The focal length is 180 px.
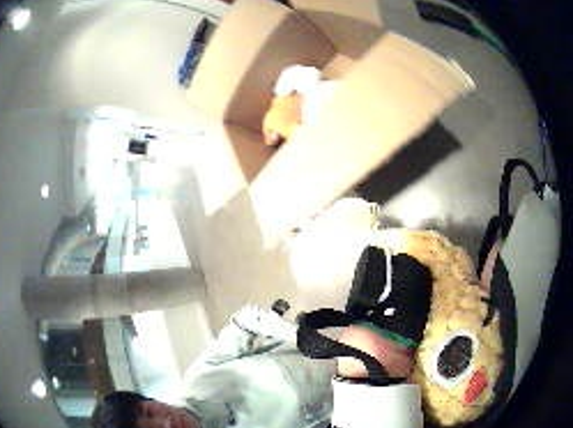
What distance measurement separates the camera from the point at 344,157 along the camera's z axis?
152mm

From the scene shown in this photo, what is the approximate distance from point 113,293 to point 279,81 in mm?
2708

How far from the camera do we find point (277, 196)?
0.678 feet

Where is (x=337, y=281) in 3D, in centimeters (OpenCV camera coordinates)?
(10.1, 12.9, 33.0)

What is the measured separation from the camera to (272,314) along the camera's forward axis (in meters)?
0.541

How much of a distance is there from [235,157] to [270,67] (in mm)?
204

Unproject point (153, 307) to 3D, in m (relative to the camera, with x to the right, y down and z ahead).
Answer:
(-1.744, 1.255, 1.758)

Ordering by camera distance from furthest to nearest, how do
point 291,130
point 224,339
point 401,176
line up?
point 224,339
point 291,130
point 401,176

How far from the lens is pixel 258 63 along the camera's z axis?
27.4cm

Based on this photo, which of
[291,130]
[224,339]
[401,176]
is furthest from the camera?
[224,339]

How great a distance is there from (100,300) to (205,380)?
228.6 cm

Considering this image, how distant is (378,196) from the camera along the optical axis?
28.7 centimetres

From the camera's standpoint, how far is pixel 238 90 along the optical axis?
30.5 centimetres

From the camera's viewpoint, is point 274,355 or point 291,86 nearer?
point 291,86

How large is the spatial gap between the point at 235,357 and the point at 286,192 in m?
0.598

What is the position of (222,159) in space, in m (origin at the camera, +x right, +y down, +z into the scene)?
(-0.111, -0.098, 0.297)

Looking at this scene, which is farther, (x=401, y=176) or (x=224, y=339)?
(x=224, y=339)

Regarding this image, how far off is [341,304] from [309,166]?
277mm

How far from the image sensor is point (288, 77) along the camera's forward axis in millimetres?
325

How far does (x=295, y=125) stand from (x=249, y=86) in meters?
0.123

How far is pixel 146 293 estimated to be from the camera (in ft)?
5.762

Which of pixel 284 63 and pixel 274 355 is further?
pixel 274 355

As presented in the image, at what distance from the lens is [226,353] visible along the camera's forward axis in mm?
464
